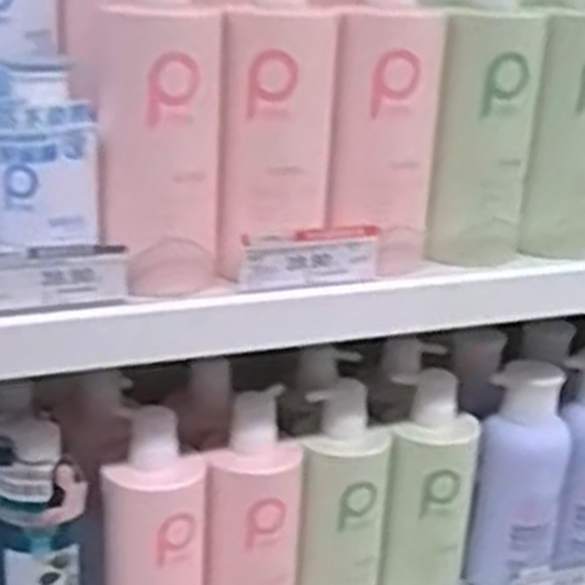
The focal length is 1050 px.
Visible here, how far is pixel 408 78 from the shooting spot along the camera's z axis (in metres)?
0.712

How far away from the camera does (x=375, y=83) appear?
71.2cm

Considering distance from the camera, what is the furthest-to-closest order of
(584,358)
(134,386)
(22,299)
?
(584,358), (134,386), (22,299)

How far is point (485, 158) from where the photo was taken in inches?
29.86

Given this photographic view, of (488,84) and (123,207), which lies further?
(488,84)

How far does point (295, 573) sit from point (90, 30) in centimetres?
43.6

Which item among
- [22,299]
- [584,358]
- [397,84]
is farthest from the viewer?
[584,358]

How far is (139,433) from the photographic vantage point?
752 mm

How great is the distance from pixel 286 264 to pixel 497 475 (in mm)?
313

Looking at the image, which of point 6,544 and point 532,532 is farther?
point 532,532

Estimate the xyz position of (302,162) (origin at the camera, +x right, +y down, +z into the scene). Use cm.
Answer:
(0.7, -8.7, 71.6)

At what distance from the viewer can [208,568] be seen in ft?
2.587

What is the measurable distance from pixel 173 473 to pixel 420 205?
26.1 cm

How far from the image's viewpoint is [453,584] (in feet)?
2.942

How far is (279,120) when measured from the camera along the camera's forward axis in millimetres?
701

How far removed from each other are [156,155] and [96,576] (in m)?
0.323

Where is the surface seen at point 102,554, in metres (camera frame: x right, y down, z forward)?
(-0.141, 0.195, 0.761)

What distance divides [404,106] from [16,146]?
258 mm

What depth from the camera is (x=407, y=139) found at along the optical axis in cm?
72.7

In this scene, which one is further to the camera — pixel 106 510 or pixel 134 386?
pixel 134 386

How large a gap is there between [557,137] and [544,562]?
377mm

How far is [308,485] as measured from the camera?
799 millimetres

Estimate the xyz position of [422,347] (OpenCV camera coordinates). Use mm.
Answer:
(113, 48, 926)
